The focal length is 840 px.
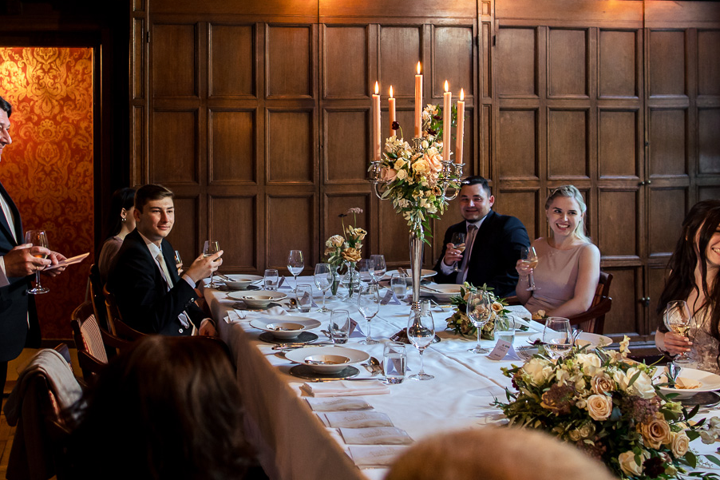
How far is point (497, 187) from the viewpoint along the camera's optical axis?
6.12m

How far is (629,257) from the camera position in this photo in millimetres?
6331

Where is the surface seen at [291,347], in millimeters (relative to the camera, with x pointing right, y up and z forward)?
(-254, -397, 3132)

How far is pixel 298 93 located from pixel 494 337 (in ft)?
10.1

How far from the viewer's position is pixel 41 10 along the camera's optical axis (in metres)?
5.72

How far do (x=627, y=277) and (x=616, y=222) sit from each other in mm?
422

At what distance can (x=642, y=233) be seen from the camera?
250 inches

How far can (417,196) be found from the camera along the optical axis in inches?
128

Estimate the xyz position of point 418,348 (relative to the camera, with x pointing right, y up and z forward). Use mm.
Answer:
(200, -372, 2933)

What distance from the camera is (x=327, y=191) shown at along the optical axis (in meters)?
5.91

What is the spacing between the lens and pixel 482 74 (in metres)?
6.05

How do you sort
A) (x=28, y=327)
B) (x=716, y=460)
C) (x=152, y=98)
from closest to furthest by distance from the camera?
1. (x=716, y=460)
2. (x=28, y=327)
3. (x=152, y=98)

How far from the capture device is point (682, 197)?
6404 mm

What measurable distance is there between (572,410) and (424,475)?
117cm

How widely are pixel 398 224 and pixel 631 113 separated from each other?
195cm

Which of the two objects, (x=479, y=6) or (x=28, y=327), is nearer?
(x=28, y=327)

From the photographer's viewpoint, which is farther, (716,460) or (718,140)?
(718,140)

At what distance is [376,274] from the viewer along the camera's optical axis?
4.26m

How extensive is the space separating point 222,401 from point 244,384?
2195mm

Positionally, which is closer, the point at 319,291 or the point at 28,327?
the point at 28,327

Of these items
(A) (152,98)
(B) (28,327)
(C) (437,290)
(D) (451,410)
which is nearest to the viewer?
(D) (451,410)

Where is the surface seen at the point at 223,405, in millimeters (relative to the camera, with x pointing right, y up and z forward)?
(-192, -230, 1182)

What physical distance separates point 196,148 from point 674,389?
4152 millimetres
